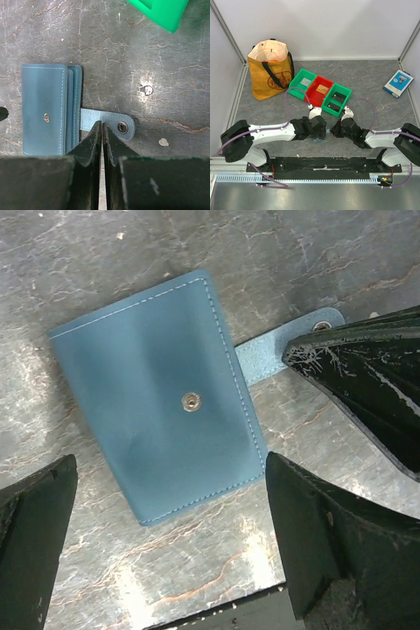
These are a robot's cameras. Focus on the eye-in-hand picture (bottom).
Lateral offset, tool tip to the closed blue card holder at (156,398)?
Left 0.006 m.
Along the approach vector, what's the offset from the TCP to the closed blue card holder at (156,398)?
~0.028 m.
